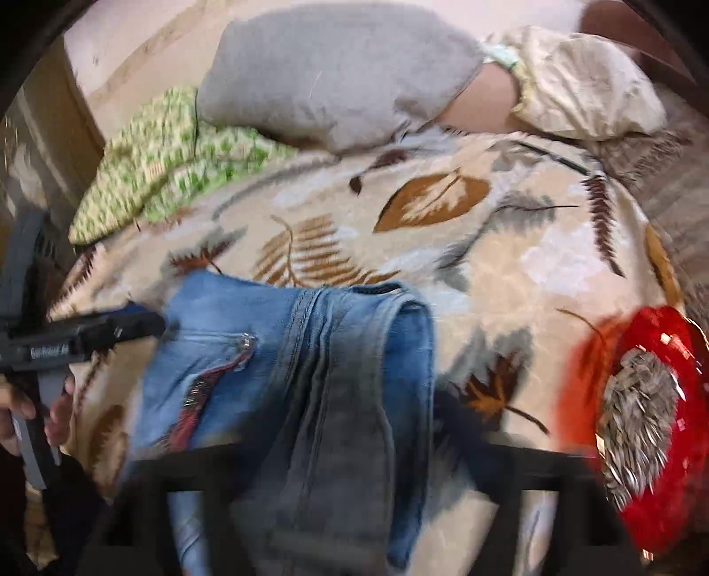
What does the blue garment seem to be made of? It seems to be made of denim.
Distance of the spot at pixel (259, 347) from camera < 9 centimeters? no
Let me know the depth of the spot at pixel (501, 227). 22.6 centimeters
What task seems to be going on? Someone seems to be folding a denim garment on a bed using hand-held grippers.
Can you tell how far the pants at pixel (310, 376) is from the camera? 13.9 centimeters
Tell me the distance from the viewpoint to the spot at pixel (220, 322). 17.0 centimeters
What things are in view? Folded jeans, leaf-patterned blanket, pillow, green cloth, white cloth, red dish of seeds, grippers
